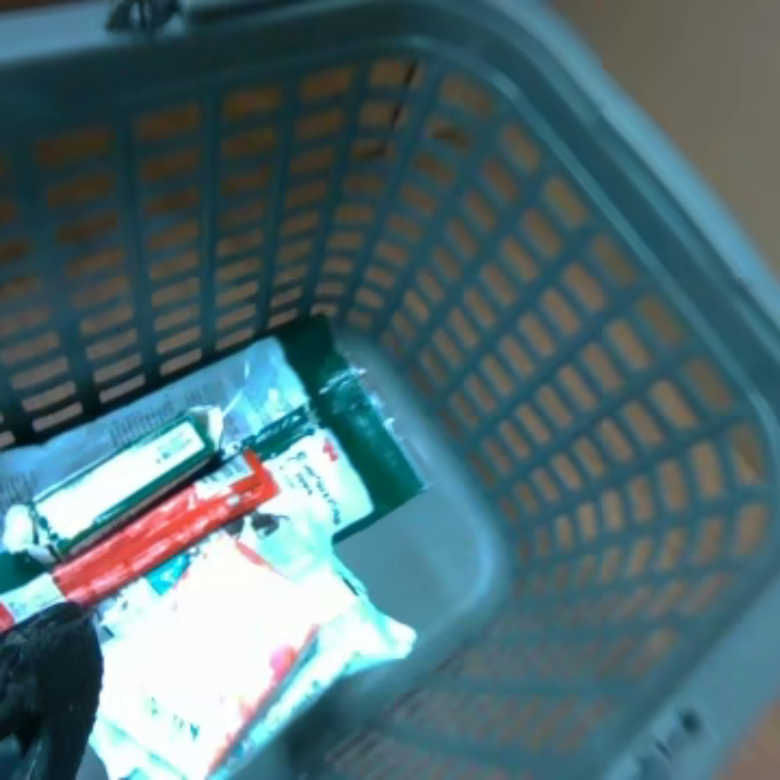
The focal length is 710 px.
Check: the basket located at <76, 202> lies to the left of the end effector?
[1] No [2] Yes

2

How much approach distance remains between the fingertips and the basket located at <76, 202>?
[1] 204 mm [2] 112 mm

1

